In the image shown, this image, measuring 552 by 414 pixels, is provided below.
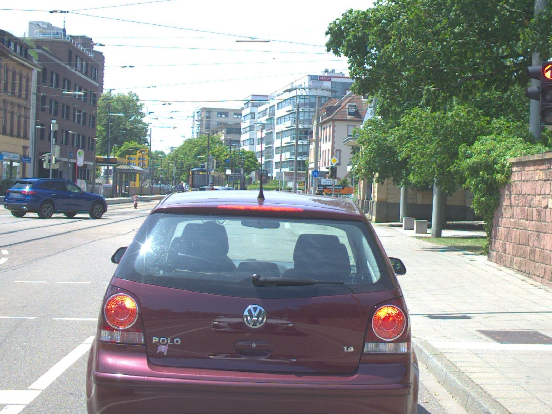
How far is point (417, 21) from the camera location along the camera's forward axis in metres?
25.9

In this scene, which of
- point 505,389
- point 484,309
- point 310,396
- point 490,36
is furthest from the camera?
point 490,36

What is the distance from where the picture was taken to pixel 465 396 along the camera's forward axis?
877 centimetres

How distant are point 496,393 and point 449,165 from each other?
3171 centimetres

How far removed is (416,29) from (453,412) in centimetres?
1884

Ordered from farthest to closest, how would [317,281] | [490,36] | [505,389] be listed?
[490,36] > [505,389] > [317,281]

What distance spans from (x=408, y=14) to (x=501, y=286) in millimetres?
9845

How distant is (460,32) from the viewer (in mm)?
26506

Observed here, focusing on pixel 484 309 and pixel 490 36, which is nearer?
pixel 484 309

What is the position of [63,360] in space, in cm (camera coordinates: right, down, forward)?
(-177, 127, 986)

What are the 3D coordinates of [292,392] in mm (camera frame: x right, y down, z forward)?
(72, 822, 5287)

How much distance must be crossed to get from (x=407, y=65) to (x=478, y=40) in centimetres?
373

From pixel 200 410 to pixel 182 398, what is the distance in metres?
0.21

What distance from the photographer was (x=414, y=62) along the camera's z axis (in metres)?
26.4

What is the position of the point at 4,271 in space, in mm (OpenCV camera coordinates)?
(-4467, 1053, 19511)

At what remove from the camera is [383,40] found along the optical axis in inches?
1047

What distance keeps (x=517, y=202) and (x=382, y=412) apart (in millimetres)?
17000

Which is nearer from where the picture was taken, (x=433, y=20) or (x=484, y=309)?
(x=484, y=309)

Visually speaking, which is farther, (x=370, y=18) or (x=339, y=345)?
(x=370, y=18)

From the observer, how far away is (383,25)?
2681 centimetres

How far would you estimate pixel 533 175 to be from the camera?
20.6 metres

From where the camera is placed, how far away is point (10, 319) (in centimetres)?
1266

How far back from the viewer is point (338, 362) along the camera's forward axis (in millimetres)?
5401
